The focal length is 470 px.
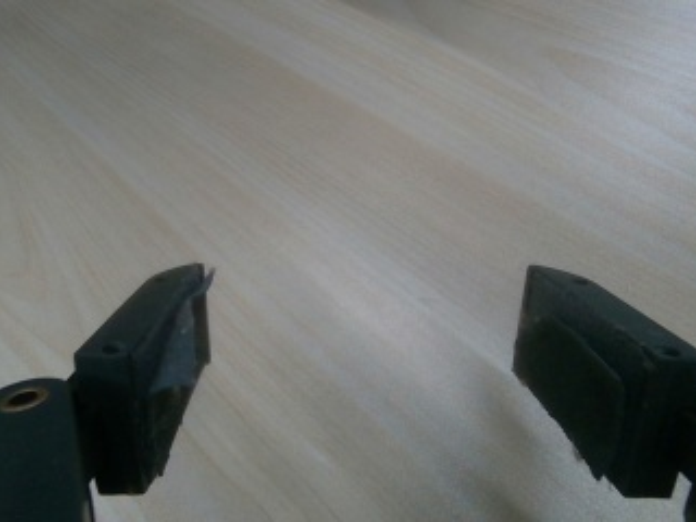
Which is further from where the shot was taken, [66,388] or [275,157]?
[275,157]

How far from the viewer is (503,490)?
11.3cm

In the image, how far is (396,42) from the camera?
0.647ft

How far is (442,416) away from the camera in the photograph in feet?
0.403

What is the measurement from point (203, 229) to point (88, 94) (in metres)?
0.101

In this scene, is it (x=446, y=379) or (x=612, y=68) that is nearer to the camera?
(x=446, y=379)

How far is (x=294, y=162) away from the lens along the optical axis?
0.170 m

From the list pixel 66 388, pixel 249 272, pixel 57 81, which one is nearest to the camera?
pixel 66 388

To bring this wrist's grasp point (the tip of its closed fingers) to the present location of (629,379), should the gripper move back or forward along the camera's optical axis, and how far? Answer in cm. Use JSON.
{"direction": "back", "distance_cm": 4.3}

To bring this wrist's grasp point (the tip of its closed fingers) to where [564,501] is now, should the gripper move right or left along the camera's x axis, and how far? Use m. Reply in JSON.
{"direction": "right", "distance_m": 0.048}

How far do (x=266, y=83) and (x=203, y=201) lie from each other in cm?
6.2

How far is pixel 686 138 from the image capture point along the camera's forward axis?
159mm

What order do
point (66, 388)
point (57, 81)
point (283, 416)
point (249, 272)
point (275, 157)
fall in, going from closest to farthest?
point (66, 388) < point (283, 416) < point (249, 272) < point (275, 157) < point (57, 81)

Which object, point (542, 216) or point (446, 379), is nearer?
point (446, 379)

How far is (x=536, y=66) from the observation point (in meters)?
0.182

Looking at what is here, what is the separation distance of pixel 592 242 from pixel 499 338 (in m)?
0.042

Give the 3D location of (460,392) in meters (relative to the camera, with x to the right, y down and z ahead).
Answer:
(0.029, 0.034, 0.125)

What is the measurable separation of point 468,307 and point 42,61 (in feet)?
0.749

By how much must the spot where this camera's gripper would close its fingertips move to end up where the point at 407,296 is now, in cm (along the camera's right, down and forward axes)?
(1.6, 0.4, 2.7)

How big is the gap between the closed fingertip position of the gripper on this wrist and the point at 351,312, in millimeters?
28

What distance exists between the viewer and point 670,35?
183 millimetres

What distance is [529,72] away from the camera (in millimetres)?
180

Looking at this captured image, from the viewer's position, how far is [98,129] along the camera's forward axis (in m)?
0.190

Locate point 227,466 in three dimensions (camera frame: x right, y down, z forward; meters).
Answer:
(-0.032, 0.054, 0.121)

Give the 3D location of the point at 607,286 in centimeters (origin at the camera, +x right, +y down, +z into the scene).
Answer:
(7.2, 0.7, 13.6)

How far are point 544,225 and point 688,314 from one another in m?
0.043
